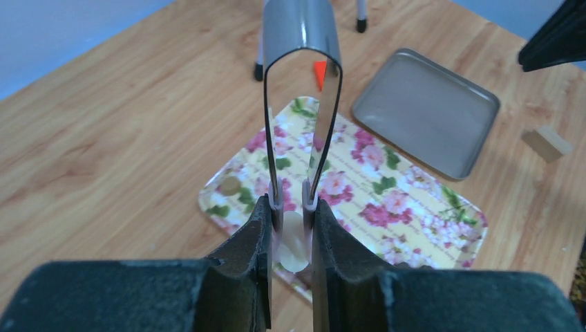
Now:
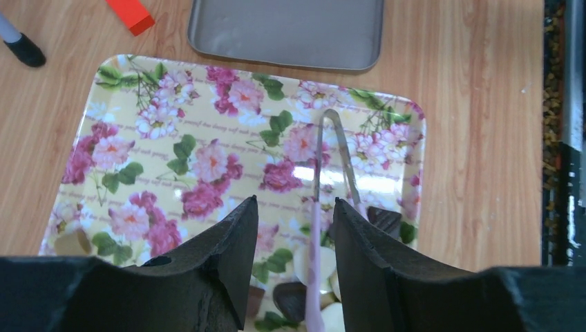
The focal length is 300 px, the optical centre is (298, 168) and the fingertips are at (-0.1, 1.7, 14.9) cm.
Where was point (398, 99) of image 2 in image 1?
[472, 206]
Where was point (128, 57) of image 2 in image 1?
[315, 100]
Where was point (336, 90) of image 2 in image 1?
[432, 181]
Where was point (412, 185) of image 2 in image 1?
[463, 266]
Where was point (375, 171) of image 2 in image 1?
[438, 245]
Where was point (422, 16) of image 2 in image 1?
[504, 167]
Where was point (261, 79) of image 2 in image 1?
[388, 152]
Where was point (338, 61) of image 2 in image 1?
[439, 165]
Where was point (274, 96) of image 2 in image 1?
[390, 166]
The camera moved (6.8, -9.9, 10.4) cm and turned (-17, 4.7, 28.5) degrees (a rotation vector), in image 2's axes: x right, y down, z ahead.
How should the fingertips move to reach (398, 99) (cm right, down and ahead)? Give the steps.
Match in image 1: (472, 206)
Lens distortion: small
With the camera's turn undone = (472, 206) rotated by (17, -4.7, -28.5) degrees = (424, 37)
Shift in y = 37 - 99 = -62 px
Pixels from centre = 37 - 168 = -131 px
Depth = (focal length · move down - pixels from centre · move ahead) / shift = (300 · (-9.9) - (-131) · 10.4) / (-62) = (-2970 - (-1362.4)) / (-62) = -1607.6 / (-62) = 25.9 cm
Right of the camera = (x - centre x) · depth / focal length = (398 - 298) · 25.9 / 300 = 8.6 cm
Down from the camera = (y - centre y) · depth / focal length = (99 - 168) · 25.9 / 300 = -6.0 cm
From the fingertips = (right, down, depth) - fingertips = (8.6, -6.0, 25.9) - (-0.1, 1.7, 14.9) = (8.7, -7.7, 11.0) cm
Between the fingers? no
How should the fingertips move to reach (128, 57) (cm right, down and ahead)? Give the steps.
Match in image 1: (315, 100)
Lens distortion: small
With the camera's turn undone = (315, 100) rotated by (17, -4.7, -28.5) degrees = (229, 6)
Shift in x = 229 - 128 = 101 px
Pixels from centre = 229 - 298 = -69 px
Depth = (focal length · move right - pixels from centre · move ahead) / shift = (300 · 6.8 - (-69) · 10.4) / 101 = (2040 - (-717.6)) / 101 = 2757.6 / 101 = 27.3 cm
Right of the camera ≈ -15.7 cm
Down from the camera ≈ -10.3 cm
From the fingertips = (right, down, depth) - fingertips = (-15.7, -10.3, 27.3) - (-0.1, 1.7, 14.9) = (-15.6, -12.0, 12.4) cm
Between the fingers? no
